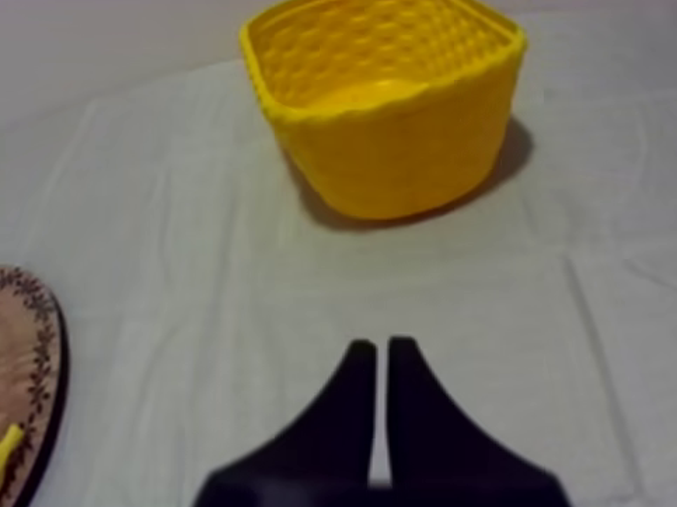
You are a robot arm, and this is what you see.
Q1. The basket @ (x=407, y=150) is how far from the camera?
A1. roughly 0.317 meters

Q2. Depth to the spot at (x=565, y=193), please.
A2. roughly 0.356 meters

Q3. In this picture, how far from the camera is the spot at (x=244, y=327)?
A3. roughly 0.337 meters

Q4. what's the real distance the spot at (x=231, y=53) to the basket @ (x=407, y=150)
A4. roughly 0.375 meters

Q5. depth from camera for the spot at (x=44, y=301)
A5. roughly 0.382 meters

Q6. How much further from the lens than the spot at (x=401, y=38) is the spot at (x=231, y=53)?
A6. roughly 0.142 meters

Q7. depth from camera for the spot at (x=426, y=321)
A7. roughly 0.312 meters

